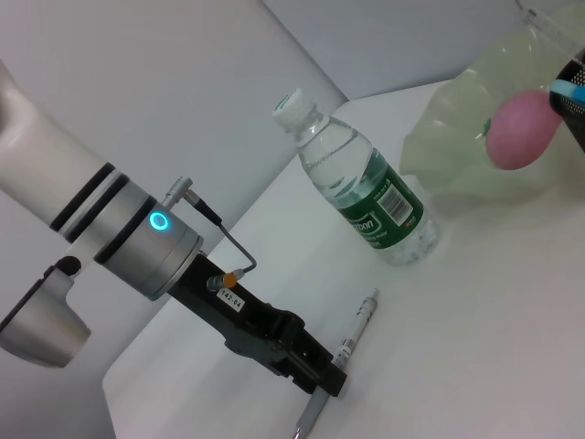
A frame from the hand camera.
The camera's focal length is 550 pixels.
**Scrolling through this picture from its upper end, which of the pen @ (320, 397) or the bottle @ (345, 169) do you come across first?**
the bottle

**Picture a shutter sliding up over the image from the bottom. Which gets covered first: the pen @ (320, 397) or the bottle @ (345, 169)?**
the pen

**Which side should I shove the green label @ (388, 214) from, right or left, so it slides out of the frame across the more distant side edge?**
right

